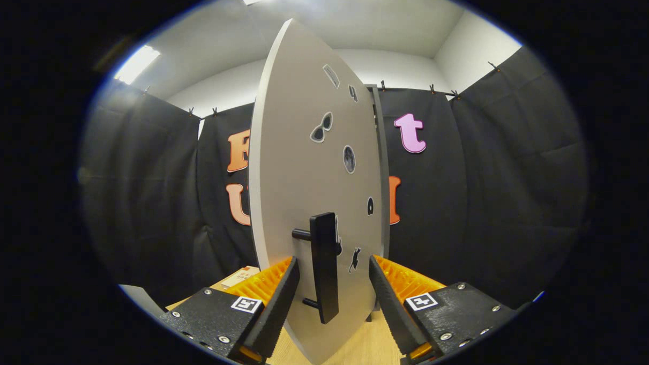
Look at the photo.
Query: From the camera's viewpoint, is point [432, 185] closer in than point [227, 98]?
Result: yes
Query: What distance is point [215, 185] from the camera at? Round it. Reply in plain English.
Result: 39 inches, roughly.
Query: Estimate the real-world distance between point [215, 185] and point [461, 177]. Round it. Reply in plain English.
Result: About 59 inches.
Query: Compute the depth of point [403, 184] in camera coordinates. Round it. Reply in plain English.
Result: 33 inches.
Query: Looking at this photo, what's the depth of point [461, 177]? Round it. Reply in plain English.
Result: 30 inches from the camera.
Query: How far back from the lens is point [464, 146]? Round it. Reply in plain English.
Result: It's roughly 31 inches from the lens.
